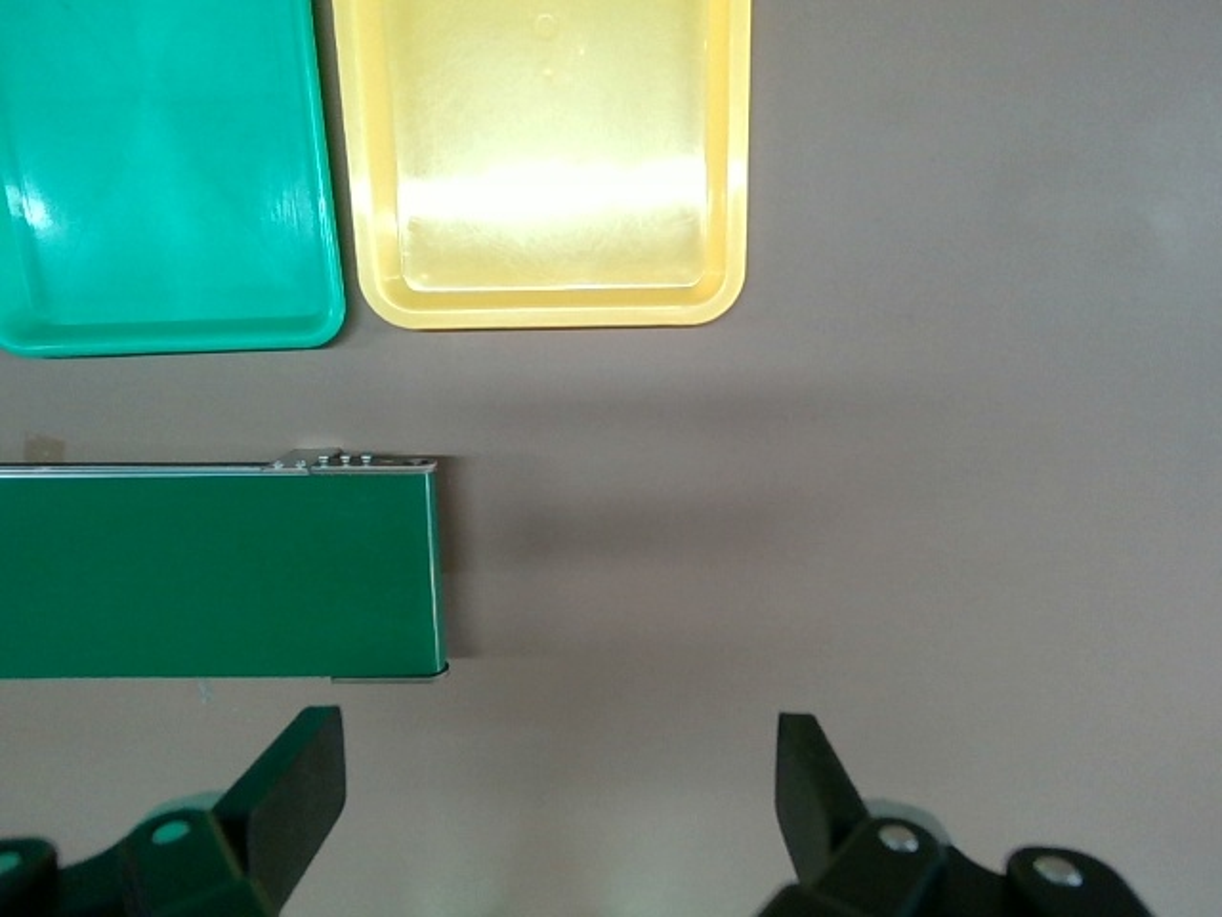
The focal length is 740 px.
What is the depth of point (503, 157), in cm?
50.8
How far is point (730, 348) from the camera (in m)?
0.540
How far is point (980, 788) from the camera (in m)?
0.629
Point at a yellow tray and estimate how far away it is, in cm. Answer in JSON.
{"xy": [547, 308], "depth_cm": 51.4}
